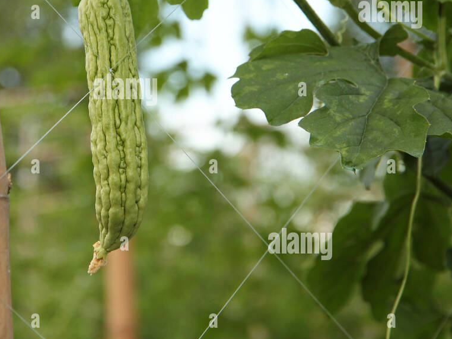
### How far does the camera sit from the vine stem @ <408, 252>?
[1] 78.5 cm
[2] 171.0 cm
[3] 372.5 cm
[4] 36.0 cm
1

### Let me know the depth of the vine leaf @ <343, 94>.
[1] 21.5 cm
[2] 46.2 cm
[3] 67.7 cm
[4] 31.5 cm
3

